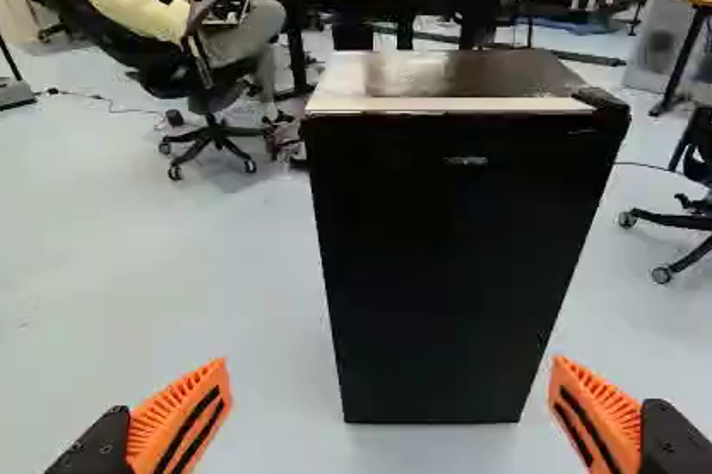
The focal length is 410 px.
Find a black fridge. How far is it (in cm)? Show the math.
Pixel: (459, 262)
Opposite edges: (317, 237), (586, 237)
Apparent span = 586 - 317 = 269 px
Real span ≈ 45.9 cm
Depth = focal length * real span / apparent span = 410 * 45.9 / 269 = 70.0 cm
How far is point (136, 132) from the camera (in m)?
2.85
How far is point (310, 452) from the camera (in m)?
1.01
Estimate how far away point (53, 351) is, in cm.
129.3
